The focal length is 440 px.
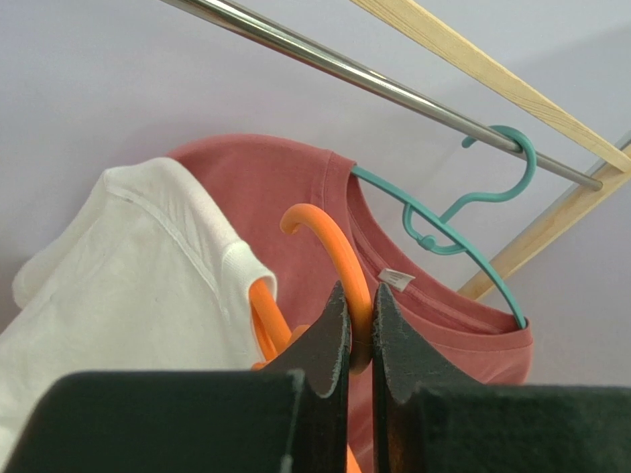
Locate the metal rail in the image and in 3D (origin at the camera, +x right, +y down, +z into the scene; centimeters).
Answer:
[355, 70], at (1.7, -7.1, 18.6)

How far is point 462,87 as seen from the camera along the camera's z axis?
1.594ft

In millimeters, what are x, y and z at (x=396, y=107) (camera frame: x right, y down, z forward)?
(91, -144, 479)

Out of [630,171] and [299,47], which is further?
[630,171]

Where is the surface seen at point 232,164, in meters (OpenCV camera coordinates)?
(-0.060, -0.053, 0.329)

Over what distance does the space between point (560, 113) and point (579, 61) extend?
1.085 ft

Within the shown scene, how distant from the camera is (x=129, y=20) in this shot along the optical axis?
33.9 cm

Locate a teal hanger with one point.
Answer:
(488,197)

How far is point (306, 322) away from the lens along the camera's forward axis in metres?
0.380

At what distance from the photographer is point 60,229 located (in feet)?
1.497

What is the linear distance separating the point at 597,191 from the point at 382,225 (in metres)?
0.290

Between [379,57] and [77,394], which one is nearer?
[77,394]

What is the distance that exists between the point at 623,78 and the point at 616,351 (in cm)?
41.7

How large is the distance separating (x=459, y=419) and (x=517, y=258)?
491 millimetres

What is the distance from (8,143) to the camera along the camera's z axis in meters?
0.378

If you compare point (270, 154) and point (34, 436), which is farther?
point (270, 154)

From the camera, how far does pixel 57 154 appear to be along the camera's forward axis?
15.66 inches

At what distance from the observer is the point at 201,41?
366 millimetres

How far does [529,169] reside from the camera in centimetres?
29.5
